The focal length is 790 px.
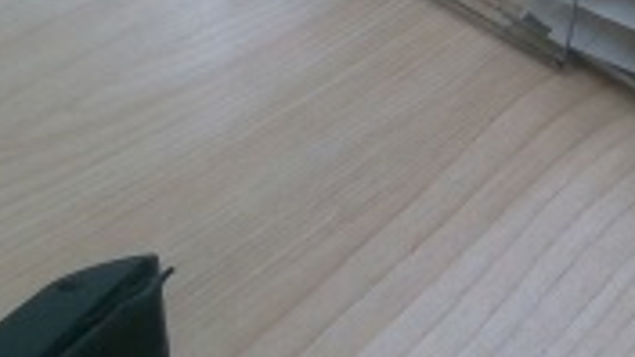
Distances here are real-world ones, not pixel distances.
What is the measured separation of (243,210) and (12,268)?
0.061 metres

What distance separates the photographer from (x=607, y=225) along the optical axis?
0.682 feet

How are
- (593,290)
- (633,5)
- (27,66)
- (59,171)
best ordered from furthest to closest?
(27,66)
(59,171)
(633,5)
(593,290)

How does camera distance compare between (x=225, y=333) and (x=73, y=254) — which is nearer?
(x=225, y=333)

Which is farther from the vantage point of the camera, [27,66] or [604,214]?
[27,66]

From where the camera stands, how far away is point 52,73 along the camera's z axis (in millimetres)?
265

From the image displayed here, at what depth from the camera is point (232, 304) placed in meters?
0.203

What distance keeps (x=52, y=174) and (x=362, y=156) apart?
0.088 m

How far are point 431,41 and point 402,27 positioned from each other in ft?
0.040

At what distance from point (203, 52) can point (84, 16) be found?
4.6 centimetres

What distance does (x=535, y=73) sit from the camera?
0.820ft

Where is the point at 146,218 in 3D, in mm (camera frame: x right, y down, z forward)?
(-46, 11, 223)

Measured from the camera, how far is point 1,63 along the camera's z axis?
27.1 centimetres

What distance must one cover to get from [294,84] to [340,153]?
0.110ft

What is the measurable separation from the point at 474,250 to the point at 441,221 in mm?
13

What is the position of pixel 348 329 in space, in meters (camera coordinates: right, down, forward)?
(0.008, 0.038, 0.195)

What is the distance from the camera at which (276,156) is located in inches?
9.25

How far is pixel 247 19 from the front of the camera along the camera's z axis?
27.8cm

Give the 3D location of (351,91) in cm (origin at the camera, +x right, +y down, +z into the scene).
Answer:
(1.2, -2.7, 25.0)

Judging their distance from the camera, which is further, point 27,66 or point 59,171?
point 27,66

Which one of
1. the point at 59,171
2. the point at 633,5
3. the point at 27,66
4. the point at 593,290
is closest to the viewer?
the point at 593,290

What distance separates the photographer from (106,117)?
0.251m

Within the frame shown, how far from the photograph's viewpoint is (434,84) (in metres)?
0.250
